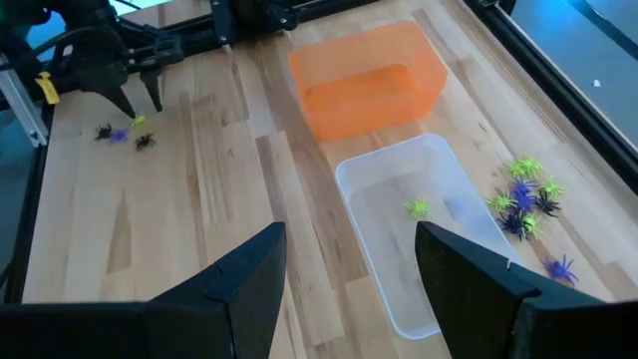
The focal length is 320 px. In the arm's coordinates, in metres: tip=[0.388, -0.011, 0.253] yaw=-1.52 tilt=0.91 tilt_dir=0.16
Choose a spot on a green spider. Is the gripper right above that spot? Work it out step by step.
Green spider: pixel (417, 207)
Spot straight below the gripper: (368, 327)
Gap right in the picture ≈ 0.067 m
Gap up in the picture ≈ 0.130 m
Picture right, in the arm's axes = (cos(yaw), sin(yaw)) = (cos(-1.52), sin(-1.52)) = (0.051, -0.999)
Picture up, in the arm's axes = (-sin(yaw), cos(yaw)) = (0.999, 0.051)
Move = gap right × picture right + gap up × picture up = 0.067 × (0.051, -0.999) + 0.130 × (0.999, 0.051) = (0.133, -0.060) m
Goal = tip + move = (0.388, -0.011) + (0.133, -0.060) = (0.521, -0.071) m
Length of the move = √(0.133² + (-0.060)²) = 0.146 m
Lined up (within 0.02 m)? 0.146 ≥ 0.02, so no
